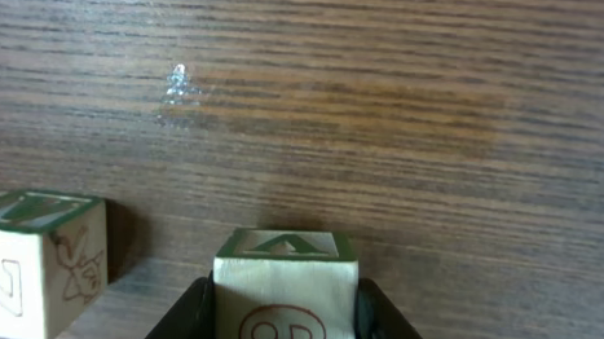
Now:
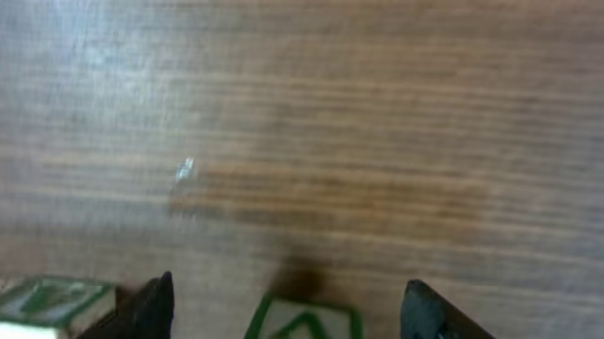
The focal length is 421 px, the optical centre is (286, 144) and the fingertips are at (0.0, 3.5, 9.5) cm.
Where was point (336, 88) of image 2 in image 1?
out of view
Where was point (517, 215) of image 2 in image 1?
[536, 126]
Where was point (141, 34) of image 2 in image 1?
out of view
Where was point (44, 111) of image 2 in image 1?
[21, 9]
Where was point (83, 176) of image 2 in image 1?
[66, 82]
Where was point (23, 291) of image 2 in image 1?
[8, 201]
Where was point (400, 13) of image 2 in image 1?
out of view
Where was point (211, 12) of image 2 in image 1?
out of view
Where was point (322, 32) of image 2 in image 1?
out of view
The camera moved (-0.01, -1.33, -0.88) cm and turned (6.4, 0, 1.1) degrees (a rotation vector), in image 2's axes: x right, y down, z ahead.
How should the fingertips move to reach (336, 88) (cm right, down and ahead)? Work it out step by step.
Match in image 1: out of view, so can't triangulate
Estimated depth ≈ 12.0 cm
Right of the camera = (x - centre x) × depth / focal length = (336 - 286) × 12.0 / 421 = 1.4 cm
Down from the camera = (y - centre y) × depth / focal length = (88 - 144) × 12.0 / 421 = -1.6 cm
From the fingertips = (right, down, depth) - fingertips = (1.4, -1.6, 12.0) - (0.0, 3.5, 9.5) = (1.4, -5.1, 2.5) cm
If I closed now, would that point be between the fingertips? no
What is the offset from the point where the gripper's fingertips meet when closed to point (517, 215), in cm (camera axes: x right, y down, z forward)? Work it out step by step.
Match in image 1: (536, 126)
Lens distortion: small
Without the rotation = (536, 126) rotated by (-6.4, 0, -1.1) degrees = (536, 168)
Disparity in y = 168 - 215 = -47 px
Pixels from centre = 168 - 144 = 24 px
Depth = (focal length × move down - pixels from centre × move ahead) / disparity = (421 × (-1.33) - 24 × (-0.88)) / (-47) = (-559.93 - (-21.12)) / (-47) = -538.81 / (-47) = 11.5 cm
Right of the camera = (x - centre x) × depth / focal length = (517 - 286) × 11.5 / 421 = 6.3 cm
Down from the camera = (y - centre y) × depth / focal length = (215 - 144) × 11.5 / 421 = 1.9 cm
From the fingertips = (right, down, depth) - fingertips = (6.3, 1.9, 11.5) - (0.0, 3.5, 9.5) = (6.3, -1.6, 2.0) cm
If I closed now, would that point be between the fingertips? no
